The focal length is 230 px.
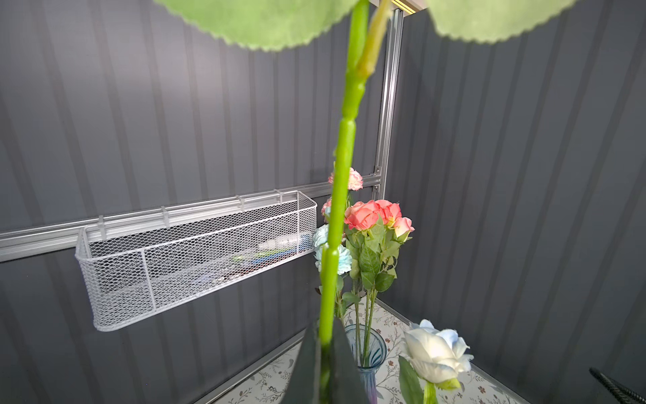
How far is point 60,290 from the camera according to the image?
1.198 ft

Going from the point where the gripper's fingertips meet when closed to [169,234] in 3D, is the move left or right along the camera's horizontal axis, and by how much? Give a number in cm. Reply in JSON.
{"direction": "left", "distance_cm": 28.9}

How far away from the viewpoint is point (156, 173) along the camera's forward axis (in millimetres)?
408

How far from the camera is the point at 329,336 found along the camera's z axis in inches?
3.15

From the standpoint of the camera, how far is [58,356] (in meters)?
0.382

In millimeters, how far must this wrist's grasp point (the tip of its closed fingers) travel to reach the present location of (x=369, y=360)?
462

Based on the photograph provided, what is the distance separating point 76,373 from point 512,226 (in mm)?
968

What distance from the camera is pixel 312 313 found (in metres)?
0.800

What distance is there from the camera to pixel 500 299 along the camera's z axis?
62.5 cm

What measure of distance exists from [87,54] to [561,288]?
0.993 m

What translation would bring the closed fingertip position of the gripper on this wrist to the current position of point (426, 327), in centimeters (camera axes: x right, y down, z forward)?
(11.7, 8.1, 16.2)

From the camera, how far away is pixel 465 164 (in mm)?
634

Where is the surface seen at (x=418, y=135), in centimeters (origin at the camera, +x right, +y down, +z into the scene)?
(30.3, -19.8, 72.0)

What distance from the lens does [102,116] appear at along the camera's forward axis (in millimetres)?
347

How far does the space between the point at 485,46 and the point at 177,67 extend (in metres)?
0.686

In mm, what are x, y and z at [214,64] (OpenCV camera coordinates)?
(-204, -243, 425)

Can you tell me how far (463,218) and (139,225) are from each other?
30.57 inches

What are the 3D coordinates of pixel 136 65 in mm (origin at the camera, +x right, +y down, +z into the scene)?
(-295, -202, 357)

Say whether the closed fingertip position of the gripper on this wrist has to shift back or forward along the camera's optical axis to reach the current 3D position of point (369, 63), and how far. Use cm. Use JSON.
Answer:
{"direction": "back", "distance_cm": 3.5}

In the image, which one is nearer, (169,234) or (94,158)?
(94,158)

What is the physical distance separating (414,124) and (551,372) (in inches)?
28.00

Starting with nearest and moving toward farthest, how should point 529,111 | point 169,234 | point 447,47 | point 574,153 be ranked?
point 169,234, point 574,153, point 529,111, point 447,47

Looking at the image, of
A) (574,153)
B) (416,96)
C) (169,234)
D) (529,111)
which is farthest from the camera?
(416,96)

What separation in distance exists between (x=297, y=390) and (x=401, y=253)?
84.6 centimetres

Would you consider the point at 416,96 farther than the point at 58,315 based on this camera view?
Yes

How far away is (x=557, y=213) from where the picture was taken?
51.1cm

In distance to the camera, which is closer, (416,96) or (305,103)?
(305,103)
